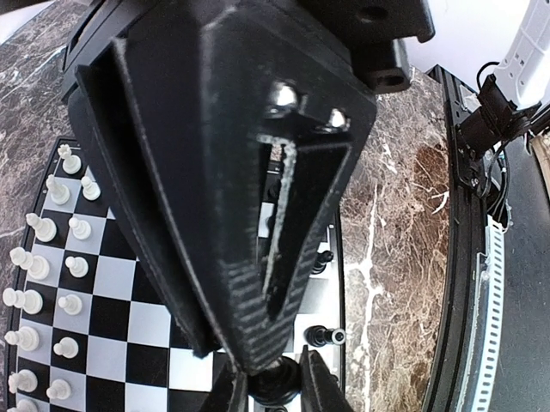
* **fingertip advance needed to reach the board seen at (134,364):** 5cm
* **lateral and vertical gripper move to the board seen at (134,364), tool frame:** 10cm left and 9cm down
